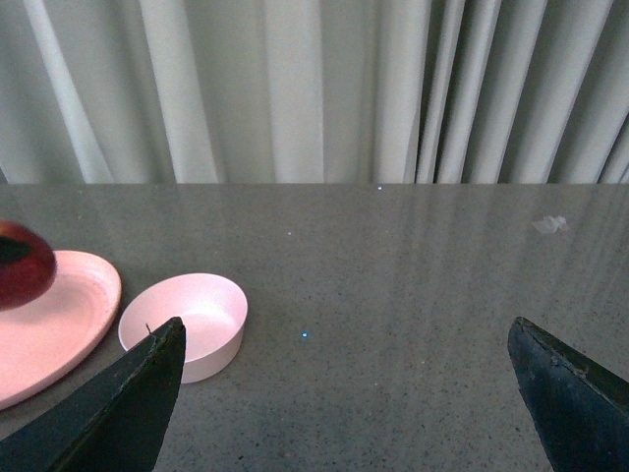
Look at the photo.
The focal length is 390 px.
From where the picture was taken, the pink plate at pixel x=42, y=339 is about 40 cm away.
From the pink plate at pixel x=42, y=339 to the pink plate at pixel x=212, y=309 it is 17 cm.
